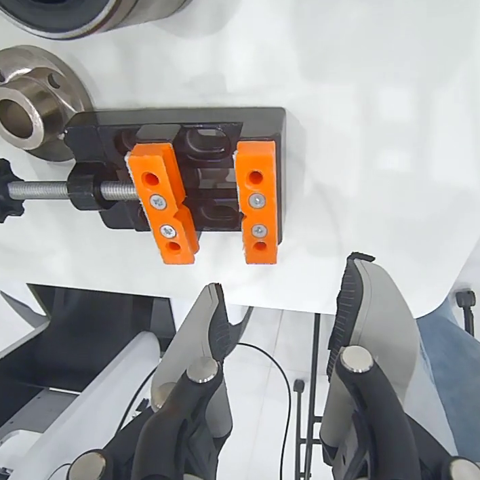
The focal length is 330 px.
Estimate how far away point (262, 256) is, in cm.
15.9
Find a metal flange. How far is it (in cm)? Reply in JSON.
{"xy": [24, 106], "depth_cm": 14.5}
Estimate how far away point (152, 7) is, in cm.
10.0
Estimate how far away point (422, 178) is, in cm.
17.3
